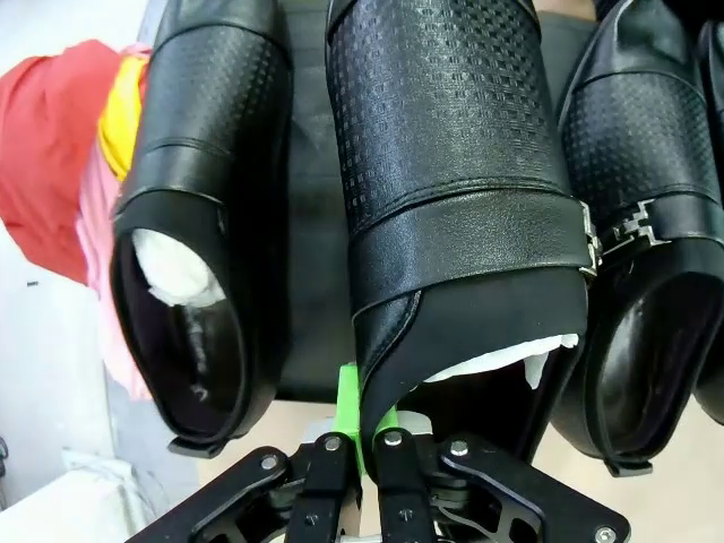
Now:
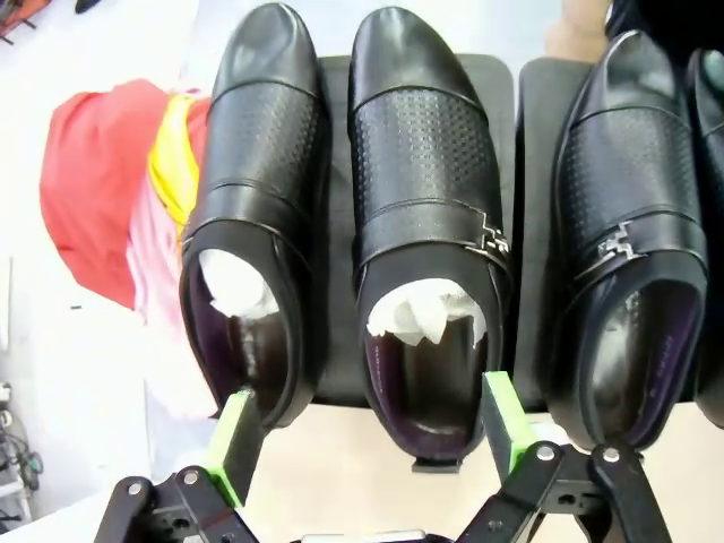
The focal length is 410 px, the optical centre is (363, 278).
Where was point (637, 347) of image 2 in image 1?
[642, 341]
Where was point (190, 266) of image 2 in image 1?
[121, 248]
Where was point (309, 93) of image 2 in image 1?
[267, 36]
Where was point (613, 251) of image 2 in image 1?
[633, 235]
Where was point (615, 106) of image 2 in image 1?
[627, 69]
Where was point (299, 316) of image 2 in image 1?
[252, 308]
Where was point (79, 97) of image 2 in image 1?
[28, 62]
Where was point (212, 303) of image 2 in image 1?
[150, 291]
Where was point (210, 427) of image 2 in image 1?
hidden
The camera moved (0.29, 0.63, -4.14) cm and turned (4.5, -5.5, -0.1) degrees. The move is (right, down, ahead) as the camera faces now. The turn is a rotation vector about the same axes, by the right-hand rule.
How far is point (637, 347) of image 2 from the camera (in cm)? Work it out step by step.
In image 1: (642, 341)
Lens distortion: too large to triangulate
Depth by eye ≈ 21.7 cm
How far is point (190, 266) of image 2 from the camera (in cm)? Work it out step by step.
In image 1: (121, 248)
Lens distortion: too large to triangulate
Depth by eye ≈ 21.8 cm
